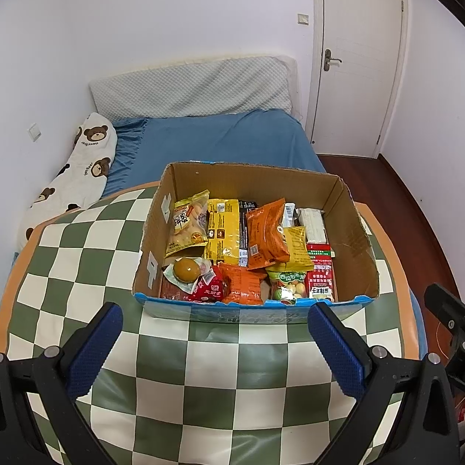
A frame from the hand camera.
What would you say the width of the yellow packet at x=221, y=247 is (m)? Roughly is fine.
0.05
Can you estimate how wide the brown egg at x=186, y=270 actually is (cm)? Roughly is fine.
4
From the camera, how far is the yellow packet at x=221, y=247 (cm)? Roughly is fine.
37
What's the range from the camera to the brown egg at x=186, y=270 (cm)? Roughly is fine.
34
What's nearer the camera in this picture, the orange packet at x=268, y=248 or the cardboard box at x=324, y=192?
orange packet
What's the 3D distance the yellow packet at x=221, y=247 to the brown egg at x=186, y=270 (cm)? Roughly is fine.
7
